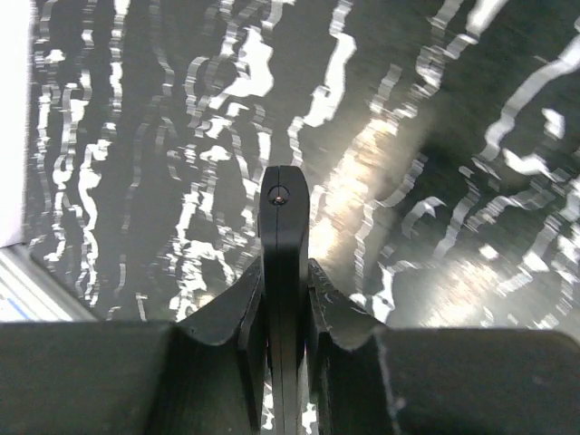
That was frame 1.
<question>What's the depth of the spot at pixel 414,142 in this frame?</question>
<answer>0.190 meters.</answer>
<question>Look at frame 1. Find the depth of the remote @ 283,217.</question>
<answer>The depth is 0.096 meters.</answer>
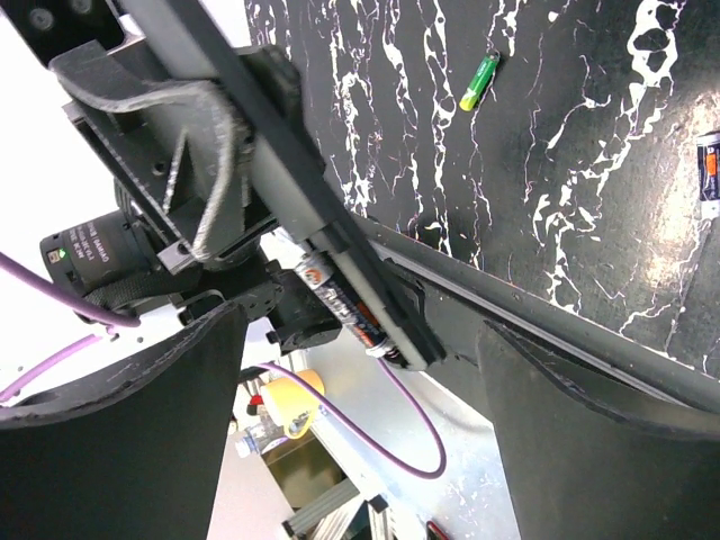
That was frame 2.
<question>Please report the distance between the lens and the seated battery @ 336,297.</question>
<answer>It's roughly 0.146 meters from the lens.</answer>
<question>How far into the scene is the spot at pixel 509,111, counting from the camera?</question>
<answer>Close to 0.315 meters.</answer>
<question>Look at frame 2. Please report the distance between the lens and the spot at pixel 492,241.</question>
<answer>Approximately 0.371 meters.</answer>
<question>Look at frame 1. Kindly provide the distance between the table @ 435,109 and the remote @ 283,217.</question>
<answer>I'd say 0.128 meters.</answer>
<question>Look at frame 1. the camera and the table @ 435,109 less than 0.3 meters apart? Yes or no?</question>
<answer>Yes.</answer>
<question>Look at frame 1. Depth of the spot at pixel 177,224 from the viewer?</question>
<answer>Roughly 0.288 meters.</answer>
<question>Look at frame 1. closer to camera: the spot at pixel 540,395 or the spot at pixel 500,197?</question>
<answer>Looks like the spot at pixel 540,395.</answer>
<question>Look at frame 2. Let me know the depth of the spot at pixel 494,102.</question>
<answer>About 0.322 meters from the camera.</answer>
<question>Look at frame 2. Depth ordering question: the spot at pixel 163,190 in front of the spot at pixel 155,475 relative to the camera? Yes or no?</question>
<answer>No.</answer>
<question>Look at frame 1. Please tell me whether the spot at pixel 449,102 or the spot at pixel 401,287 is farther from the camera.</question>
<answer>The spot at pixel 401,287 is farther.</answer>
